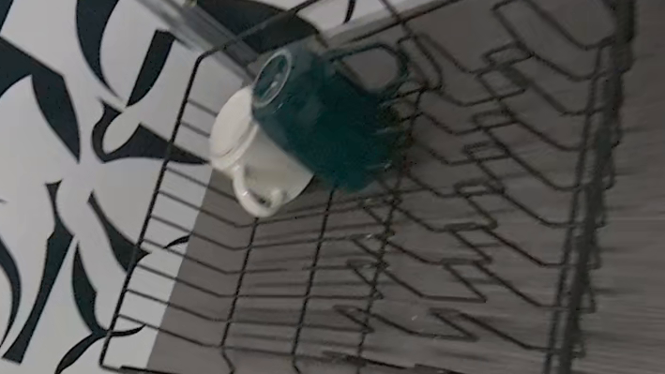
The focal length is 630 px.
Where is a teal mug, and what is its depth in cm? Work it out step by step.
Position in the image: (333, 122)
Edge pixels: (253, 117), (398, 117)
Apparent span = 398 - 253 = 145 px
Real span ≈ 12.1 cm
Depth = focal length × real span / apparent span = 630 × 12.1 / 145 = 52.6 cm
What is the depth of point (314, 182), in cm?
65.3
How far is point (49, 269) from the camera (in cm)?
75.9
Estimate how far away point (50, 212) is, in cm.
75.8
